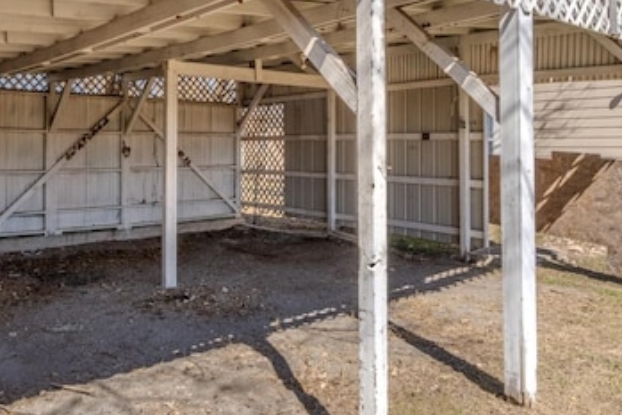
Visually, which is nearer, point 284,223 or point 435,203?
point 435,203

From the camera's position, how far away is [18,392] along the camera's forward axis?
122 inches

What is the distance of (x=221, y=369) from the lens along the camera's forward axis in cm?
356

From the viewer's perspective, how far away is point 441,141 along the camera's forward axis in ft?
24.7

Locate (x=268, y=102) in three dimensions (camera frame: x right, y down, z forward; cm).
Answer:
(-73, -174, 952)

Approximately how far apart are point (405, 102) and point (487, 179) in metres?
1.48

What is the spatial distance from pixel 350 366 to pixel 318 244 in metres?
4.39

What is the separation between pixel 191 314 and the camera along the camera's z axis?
15.5ft

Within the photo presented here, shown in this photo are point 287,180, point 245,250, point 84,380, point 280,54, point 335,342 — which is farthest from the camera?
point 287,180

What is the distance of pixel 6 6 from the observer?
327 cm

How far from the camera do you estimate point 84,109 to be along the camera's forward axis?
774 cm

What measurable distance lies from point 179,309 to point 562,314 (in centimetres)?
306

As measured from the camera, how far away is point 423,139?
7.70 metres

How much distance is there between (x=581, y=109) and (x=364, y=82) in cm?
810

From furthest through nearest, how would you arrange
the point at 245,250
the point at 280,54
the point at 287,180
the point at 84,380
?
the point at 287,180
the point at 245,250
the point at 280,54
the point at 84,380

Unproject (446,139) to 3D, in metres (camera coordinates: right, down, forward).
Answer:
(1.64, -0.85, 7.46)

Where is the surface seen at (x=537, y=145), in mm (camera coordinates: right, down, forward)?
(3560, -1019, 9826)

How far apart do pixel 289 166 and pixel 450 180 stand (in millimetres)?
2773

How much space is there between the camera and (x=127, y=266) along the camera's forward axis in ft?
21.5

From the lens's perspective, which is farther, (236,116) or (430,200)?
(236,116)

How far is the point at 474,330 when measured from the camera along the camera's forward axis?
444 cm

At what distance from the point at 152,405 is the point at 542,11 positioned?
2959 mm

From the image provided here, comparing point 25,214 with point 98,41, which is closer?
point 98,41
